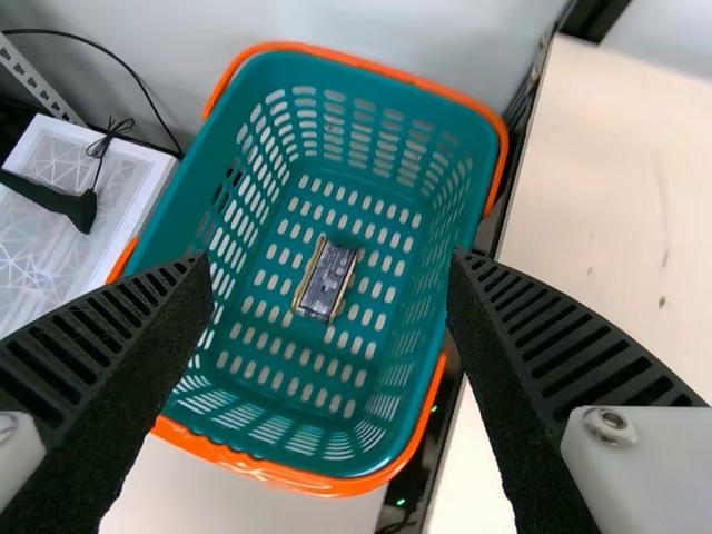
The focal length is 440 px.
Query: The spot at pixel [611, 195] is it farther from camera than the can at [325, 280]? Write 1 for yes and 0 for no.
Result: 0
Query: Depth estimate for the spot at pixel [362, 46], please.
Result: 55.2 centimetres.
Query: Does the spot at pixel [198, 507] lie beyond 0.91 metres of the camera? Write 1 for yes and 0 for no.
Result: 0
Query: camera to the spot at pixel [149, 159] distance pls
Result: 65.6 centimetres.
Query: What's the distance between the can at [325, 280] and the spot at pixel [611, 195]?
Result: 29.7 centimetres.
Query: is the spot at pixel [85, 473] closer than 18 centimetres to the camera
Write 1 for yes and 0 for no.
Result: 1
